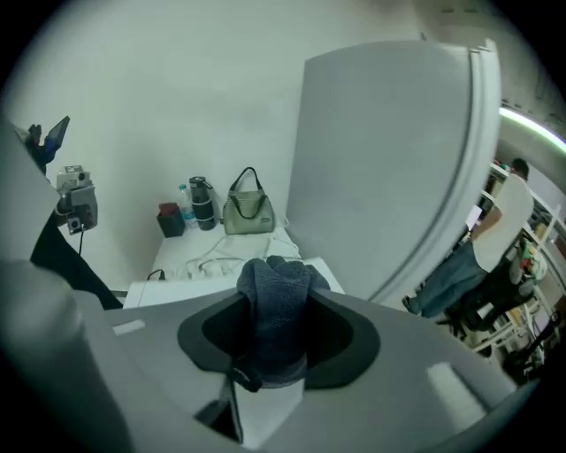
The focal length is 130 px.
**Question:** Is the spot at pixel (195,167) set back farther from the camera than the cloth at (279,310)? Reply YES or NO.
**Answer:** YES

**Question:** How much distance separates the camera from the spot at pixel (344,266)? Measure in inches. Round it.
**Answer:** 16 inches

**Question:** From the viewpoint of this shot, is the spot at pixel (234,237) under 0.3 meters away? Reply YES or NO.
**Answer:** NO

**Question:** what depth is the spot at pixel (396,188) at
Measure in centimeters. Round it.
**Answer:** 23 centimeters

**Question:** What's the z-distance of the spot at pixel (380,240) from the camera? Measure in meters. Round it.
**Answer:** 0.29 meters

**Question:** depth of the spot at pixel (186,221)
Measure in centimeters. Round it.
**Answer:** 56 centimeters

